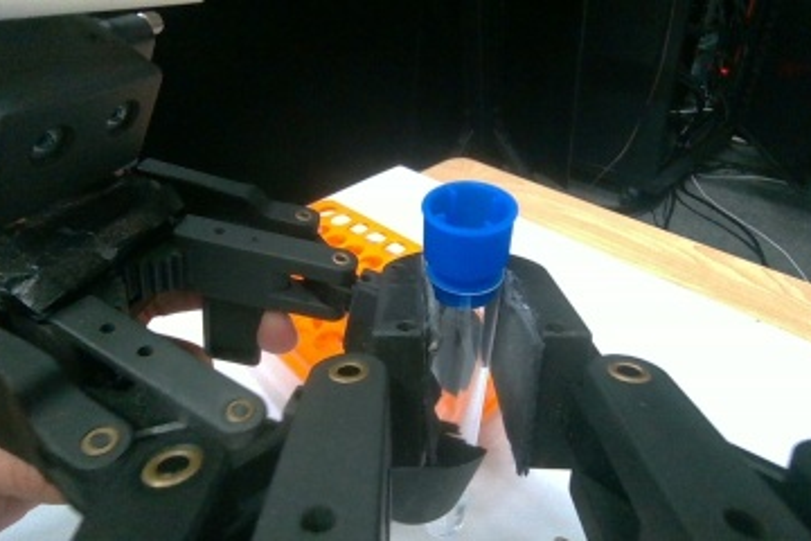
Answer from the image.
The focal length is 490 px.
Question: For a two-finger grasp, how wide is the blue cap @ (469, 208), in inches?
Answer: I'd estimate 0.5 inches.

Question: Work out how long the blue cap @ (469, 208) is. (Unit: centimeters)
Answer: 1.9 centimeters.

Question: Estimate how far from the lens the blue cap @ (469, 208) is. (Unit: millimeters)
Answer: It's roughly 74 millimeters from the lens.

